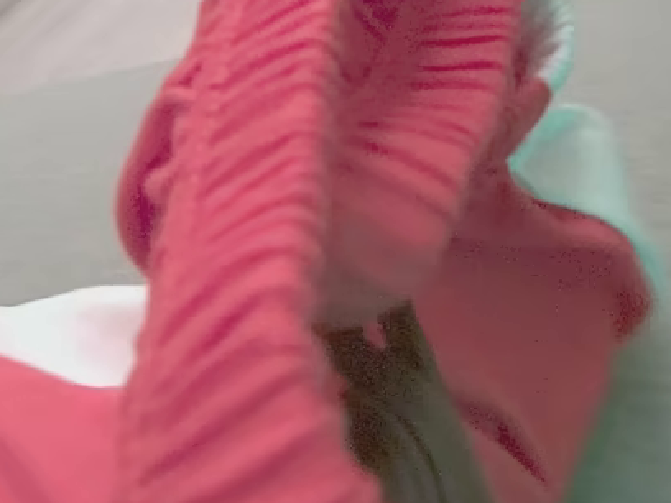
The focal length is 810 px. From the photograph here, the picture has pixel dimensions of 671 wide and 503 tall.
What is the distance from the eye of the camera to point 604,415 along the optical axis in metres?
0.167

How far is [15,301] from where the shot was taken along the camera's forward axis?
0.905ft

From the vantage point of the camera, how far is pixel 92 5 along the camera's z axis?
69.72 inches

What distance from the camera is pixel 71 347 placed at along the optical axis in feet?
0.716

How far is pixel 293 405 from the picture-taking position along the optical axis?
0.059 meters

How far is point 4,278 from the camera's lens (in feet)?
0.958

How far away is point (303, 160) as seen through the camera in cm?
6.7

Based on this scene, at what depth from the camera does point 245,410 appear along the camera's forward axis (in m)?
0.060
